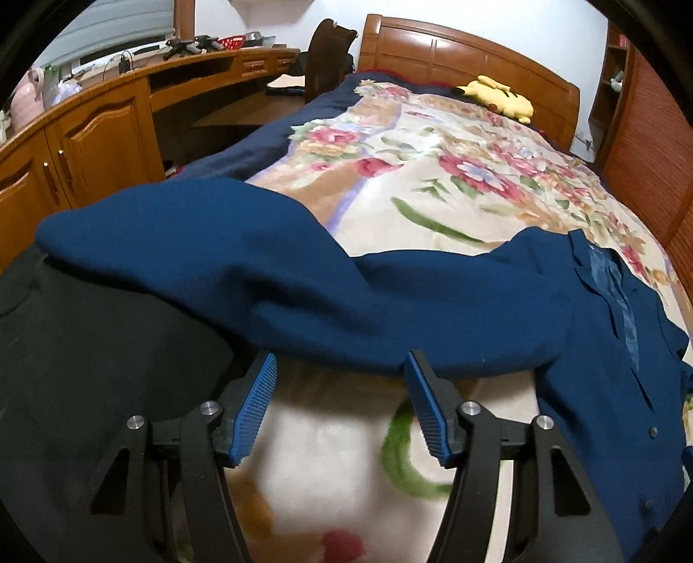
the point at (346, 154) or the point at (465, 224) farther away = point at (346, 154)
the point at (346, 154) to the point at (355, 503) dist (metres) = 0.467
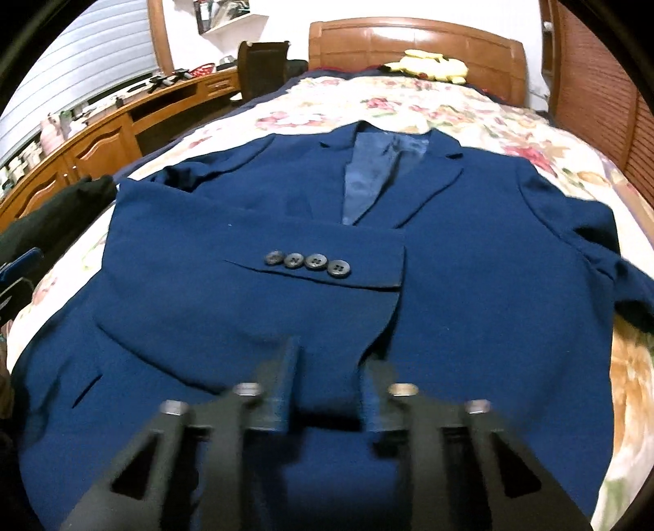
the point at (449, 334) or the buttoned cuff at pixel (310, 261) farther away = buttoned cuff at pixel (310, 261)
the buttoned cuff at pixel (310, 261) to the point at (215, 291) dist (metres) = 0.065
